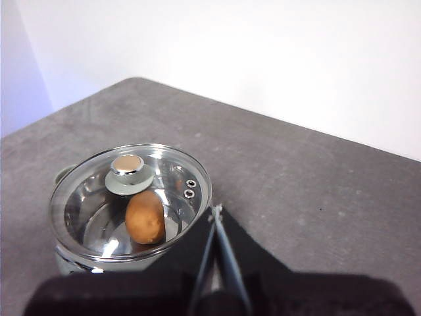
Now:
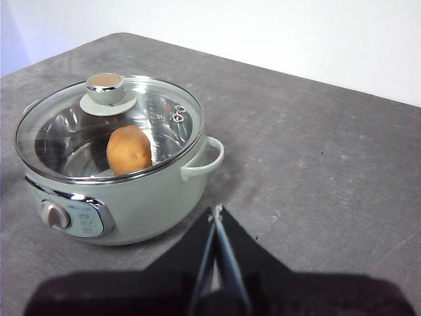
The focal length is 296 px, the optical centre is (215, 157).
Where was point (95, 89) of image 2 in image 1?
[118, 172]
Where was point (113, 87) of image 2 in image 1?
[135, 171]
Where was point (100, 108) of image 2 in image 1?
[122, 187]
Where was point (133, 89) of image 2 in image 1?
[150, 155]
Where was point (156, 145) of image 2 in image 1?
[168, 204]
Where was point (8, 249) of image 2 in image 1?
hidden
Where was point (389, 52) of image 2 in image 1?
[384, 110]
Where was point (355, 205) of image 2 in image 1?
[350, 266]
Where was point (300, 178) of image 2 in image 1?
[300, 236]
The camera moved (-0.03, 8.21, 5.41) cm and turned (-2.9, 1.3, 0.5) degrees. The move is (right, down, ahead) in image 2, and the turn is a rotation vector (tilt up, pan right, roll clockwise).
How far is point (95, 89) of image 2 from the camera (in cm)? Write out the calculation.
In image 1: (118, 172)
Lens distortion: small
Corrected for the turn = (118, 172) rotated by (2.9, -1.3, -0.5) degrees = (111, 158)
Disparity in y = 158 - 89 = 69 px
Pixels from centre = 158 - 157 = 1 px
Depth = (focal length × move down - pixels from centre × move ahead) / disparity = (296 × 8.21 - 1 × 5.41) / 69 = (2430.16 - 5.41) / 69 = 2424.75 / 69 = 35.1 cm
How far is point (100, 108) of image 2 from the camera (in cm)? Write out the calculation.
In image 1: (122, 187)
Lens distortion: small
Corrected for the turn = (122, 187) rotated by (2.9, -1.3, -0.5) degrees = (115, 173)
Disparity in y = 173 - 108 = 65 px
Pixels from centre = 173 - 157 = 16 px
Depth = (focal length × move down - pixels from centre × move ahead) / disparity = (296 × 8.21 - 16 × 5.41) / 65 = (2430.16 - 86.56) / 65 = 2343.6 / 65 = 36.1 cm
